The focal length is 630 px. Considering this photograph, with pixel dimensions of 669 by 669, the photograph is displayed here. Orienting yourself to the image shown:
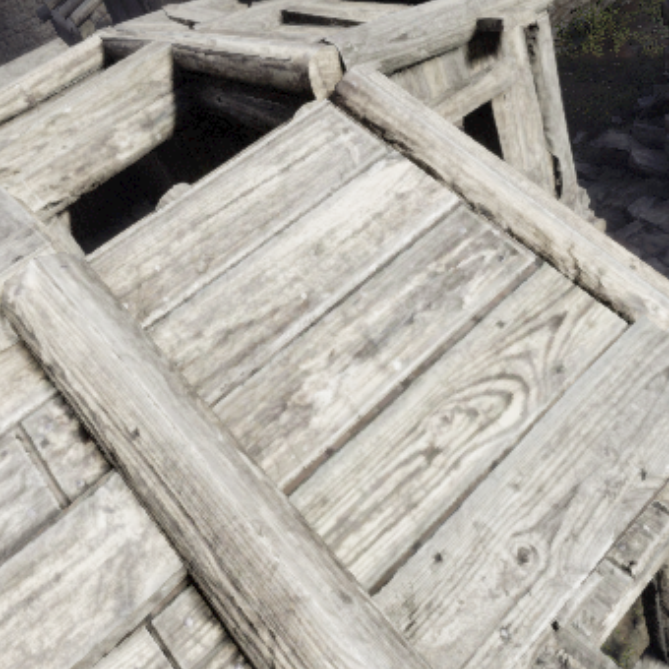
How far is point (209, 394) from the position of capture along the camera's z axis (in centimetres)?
335

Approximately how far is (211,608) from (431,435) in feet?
4.25

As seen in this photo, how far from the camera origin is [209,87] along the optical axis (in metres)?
5.65

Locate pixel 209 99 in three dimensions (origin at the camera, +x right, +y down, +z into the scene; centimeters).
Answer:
(-122, -228, 572)

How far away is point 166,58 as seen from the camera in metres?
5.69

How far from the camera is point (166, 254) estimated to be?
3.65m

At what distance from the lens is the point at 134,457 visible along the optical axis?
115 inches

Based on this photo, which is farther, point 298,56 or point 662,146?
point 662,146

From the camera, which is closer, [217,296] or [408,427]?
[408,427]

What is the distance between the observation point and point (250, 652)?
277cm

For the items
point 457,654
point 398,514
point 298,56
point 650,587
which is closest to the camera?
point 457,654

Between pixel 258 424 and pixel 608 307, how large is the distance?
2049 millimetres

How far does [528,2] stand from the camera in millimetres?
5200

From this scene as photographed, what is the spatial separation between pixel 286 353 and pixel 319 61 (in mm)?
2143

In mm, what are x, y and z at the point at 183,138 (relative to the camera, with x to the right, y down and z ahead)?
(-2149, -2791, 8435)

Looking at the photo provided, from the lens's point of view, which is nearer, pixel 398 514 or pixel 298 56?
pixel 398 514

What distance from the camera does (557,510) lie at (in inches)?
125

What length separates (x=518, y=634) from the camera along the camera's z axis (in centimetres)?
297

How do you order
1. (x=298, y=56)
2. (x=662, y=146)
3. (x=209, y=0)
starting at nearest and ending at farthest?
1. (x=298, y=56)
2. (x=209, y=0)
3. (x=662, y=146)

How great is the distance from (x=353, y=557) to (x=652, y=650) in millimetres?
4928

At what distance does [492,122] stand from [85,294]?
4.02 metres

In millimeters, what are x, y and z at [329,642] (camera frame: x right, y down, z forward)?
(-41, 1147, 2645)

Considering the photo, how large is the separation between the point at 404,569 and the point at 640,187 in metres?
11.8
